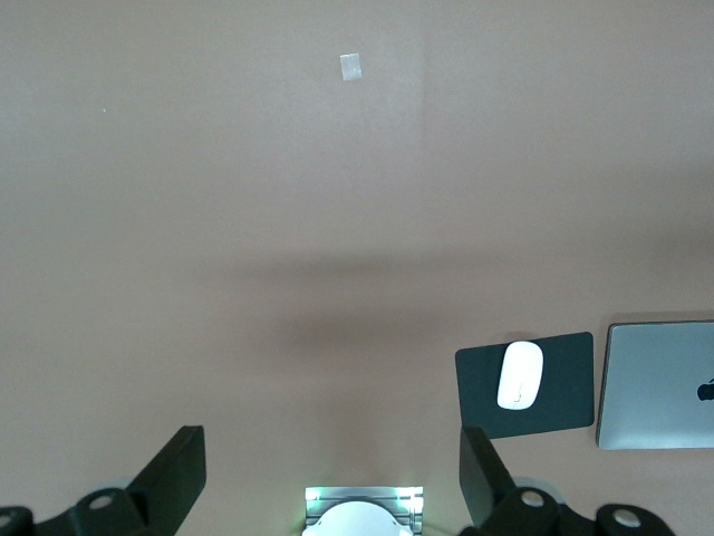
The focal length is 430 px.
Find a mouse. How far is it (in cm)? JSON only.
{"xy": [521, 371], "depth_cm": 64.0}
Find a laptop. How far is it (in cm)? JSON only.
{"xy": [658, 379], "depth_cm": 64.6}
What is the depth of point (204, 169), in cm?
58.2
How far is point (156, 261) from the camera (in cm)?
61.8
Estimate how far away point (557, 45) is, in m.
0.54
